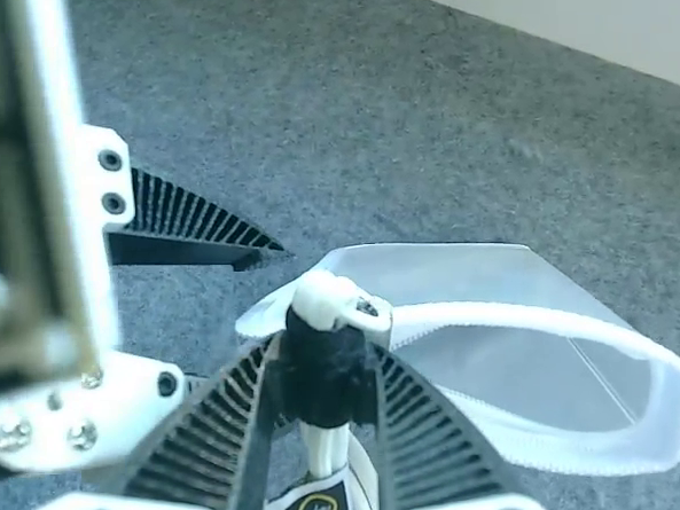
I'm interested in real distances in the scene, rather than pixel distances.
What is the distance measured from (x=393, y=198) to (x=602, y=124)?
6.71 inches

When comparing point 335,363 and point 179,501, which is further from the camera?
point 335,363

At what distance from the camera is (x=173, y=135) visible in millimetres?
410

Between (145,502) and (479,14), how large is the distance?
0.481 metres

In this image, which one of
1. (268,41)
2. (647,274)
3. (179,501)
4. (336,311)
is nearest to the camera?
(179,501)

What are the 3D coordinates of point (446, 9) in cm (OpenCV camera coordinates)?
(9.6, -22.1, 46.5)

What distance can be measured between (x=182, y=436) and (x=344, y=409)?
40mm

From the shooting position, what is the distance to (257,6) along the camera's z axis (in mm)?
486

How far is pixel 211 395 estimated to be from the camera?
100 millimetres

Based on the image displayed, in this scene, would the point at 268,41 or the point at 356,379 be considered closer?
the point at 356,379

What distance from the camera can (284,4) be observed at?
1.592 ft

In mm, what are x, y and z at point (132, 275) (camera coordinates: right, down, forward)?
(-138, 14, 349)

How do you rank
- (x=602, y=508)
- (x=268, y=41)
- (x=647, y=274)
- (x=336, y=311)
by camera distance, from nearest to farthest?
(x=336, y=311) → (x=602, y=508) → (x=647, y=274) → (x=268, y=41)

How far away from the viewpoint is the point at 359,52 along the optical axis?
44.4 cm

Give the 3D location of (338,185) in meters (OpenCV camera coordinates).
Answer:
(-0.001, -0.051, 0.373)

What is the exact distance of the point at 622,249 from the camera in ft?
1.087

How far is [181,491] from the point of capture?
8.1cm

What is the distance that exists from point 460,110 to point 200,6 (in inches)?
10.70

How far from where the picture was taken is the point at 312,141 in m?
0.397

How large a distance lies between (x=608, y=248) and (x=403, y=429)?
0.289 metres

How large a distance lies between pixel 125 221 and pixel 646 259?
31.7 cm

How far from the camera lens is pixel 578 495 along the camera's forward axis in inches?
10.37

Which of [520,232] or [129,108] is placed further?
[129,108]
